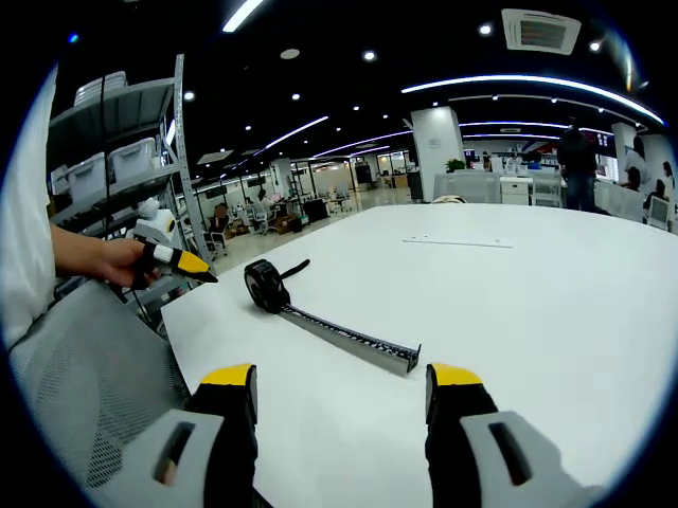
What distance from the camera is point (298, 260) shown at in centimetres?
60.3

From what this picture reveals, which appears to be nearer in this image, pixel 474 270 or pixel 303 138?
pixel 474 270

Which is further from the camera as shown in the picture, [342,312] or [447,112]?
[447,112]

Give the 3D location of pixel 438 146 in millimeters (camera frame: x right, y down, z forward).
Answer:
(2123, -2573, 4203)

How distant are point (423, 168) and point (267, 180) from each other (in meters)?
3.955

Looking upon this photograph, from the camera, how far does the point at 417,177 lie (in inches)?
193.26

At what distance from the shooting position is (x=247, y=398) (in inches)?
4.12

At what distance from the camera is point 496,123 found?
4119 millimetres

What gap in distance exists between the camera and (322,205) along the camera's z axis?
16.178 feet

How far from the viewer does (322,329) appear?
28.7 cm

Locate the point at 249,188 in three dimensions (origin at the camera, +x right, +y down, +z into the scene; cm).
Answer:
(-246.9, -194.9, 539.9)

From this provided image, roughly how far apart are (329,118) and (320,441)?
554.3 centimetres

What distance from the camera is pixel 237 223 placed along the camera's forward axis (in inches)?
208.90

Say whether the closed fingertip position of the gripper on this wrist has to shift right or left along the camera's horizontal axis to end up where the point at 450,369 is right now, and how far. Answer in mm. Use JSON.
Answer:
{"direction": "right", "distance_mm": 65}

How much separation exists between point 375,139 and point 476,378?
600.2 centimetres

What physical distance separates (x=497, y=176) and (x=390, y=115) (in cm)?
489.8

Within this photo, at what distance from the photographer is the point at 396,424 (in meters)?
0.148

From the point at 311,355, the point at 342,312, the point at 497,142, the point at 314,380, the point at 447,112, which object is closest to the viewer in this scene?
the point at 314,380

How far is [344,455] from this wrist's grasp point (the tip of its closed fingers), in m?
0.090

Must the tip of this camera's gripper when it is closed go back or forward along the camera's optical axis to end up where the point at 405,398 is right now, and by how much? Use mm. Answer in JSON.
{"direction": "forward", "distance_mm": 47}

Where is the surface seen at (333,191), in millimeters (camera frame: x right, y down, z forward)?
(-224, -1717, 5239)

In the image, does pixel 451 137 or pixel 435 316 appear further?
pixel 451 137

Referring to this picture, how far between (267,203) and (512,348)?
565.0 centimetres

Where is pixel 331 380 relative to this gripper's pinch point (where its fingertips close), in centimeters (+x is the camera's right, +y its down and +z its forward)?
(-1.6, 6.1, 8.6)

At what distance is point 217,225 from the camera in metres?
4.222

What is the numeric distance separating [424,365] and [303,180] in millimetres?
5794

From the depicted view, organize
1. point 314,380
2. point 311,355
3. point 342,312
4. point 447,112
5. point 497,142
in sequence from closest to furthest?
point 314,380, point 311,355, point 342,312, point 447,112, point 497,142
